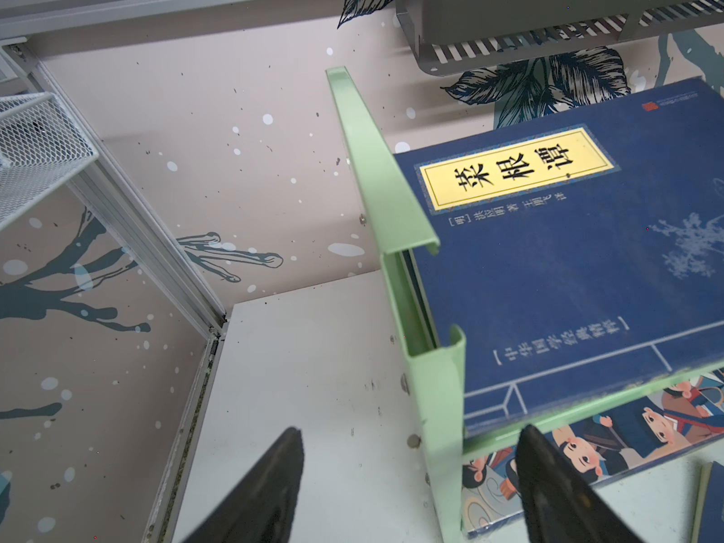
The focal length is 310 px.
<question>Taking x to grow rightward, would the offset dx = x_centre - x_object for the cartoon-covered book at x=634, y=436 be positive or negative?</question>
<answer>negative</answer>
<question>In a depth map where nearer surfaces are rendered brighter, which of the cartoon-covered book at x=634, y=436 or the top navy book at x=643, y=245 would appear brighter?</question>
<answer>the top navy book</answer>
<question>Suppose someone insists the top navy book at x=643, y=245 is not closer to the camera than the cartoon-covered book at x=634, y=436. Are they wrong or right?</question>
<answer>wrong</answer>
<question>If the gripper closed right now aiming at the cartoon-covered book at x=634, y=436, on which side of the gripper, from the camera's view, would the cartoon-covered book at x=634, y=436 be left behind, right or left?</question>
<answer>right</answer>
